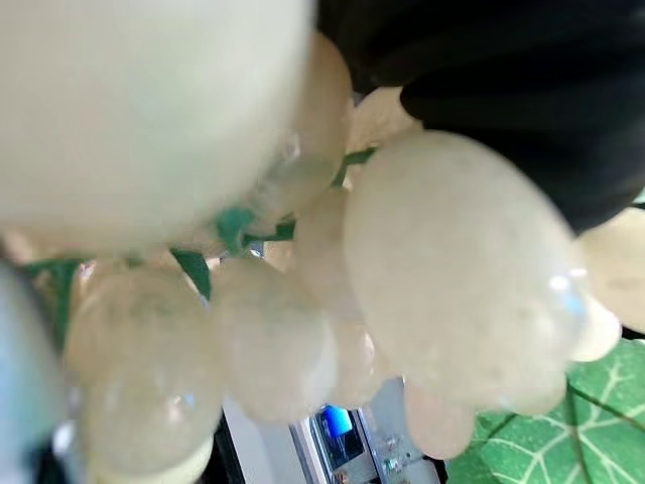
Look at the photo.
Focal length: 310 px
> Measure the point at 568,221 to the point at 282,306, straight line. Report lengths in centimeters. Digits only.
5.9
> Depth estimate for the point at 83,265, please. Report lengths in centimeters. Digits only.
6.3
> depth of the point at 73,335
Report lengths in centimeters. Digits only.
6.3
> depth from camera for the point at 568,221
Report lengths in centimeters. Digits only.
5.9
